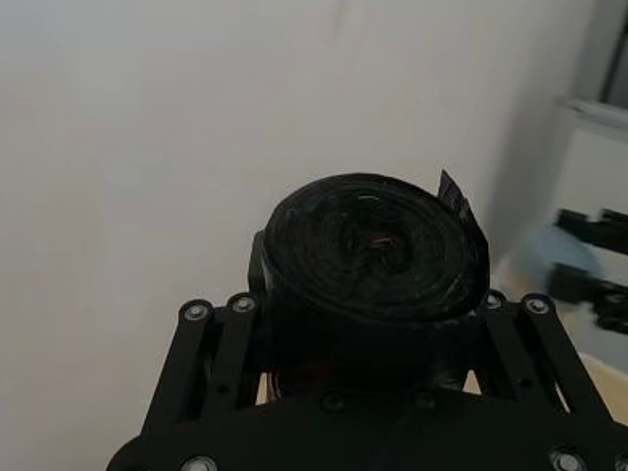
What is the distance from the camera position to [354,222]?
15.0cm

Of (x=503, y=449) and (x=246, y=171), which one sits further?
(x=246, y=171)

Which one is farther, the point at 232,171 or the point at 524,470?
the point at 232,171

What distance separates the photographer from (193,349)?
0.145 m

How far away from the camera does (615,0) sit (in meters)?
0.862

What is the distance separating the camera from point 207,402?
5.28 inches

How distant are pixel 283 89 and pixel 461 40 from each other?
0.240 meters

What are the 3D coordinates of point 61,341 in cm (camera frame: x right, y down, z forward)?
(-11.7, 4.9, 30.1)

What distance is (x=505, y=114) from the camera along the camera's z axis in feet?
2.326

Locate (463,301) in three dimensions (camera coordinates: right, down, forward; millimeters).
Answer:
(33, 14, 138)

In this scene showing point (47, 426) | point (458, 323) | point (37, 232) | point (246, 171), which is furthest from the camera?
point (246, 171)

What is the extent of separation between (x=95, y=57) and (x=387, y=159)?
0.984 feet

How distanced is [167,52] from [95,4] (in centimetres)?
4.6

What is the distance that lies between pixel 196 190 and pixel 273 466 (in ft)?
0.795

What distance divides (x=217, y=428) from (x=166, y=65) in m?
0.208

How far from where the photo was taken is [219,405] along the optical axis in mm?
134

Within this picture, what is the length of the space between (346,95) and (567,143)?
1.677ft

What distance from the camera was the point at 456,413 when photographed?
12.0 centimetres

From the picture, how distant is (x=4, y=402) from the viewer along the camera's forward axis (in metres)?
0.285

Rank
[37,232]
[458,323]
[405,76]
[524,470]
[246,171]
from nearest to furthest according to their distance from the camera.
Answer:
[524,470]
[458,323]
[37,232]
[246,171]
[405,76]

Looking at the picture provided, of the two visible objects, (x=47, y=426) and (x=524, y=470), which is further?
(x=47, y=426)

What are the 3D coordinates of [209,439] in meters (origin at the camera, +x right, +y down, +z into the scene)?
(-0.019, 0.037, 0.119)

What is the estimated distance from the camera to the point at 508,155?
0.778m
